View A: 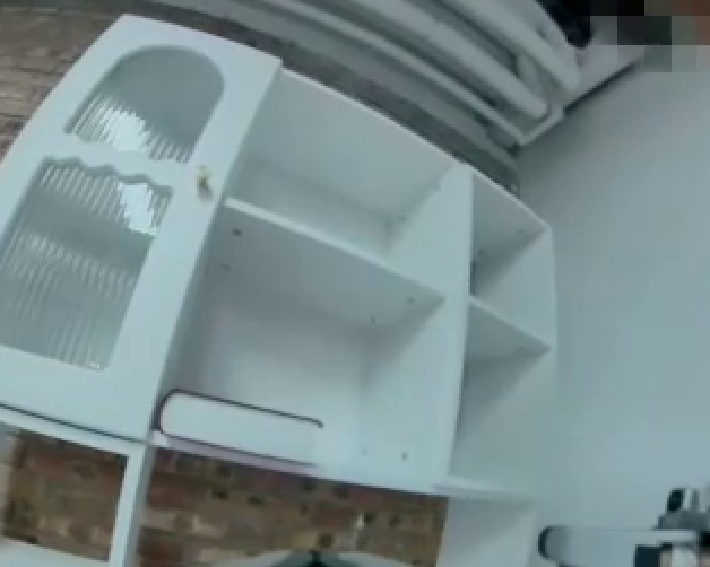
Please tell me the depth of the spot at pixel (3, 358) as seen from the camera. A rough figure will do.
Around 25 cm
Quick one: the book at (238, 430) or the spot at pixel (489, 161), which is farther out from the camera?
The spot at pixel (489, 161)
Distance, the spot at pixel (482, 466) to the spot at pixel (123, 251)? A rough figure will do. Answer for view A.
Around 78 cm
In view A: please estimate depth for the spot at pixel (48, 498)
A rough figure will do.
Around 39 cm
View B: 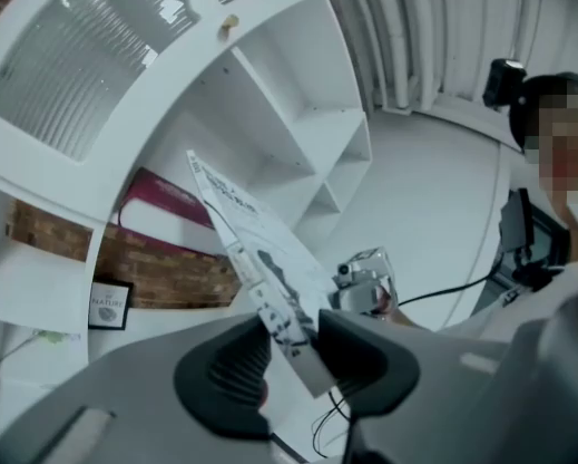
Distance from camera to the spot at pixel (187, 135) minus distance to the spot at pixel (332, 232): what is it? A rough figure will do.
Around -71 cm
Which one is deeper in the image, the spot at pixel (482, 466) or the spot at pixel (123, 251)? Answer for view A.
The spot at pixel (482, 466)
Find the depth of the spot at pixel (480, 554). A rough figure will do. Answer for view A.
Around 57 cm
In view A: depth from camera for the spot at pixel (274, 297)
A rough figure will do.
Around 69 cm
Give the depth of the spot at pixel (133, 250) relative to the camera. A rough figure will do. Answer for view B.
Around 45 cm
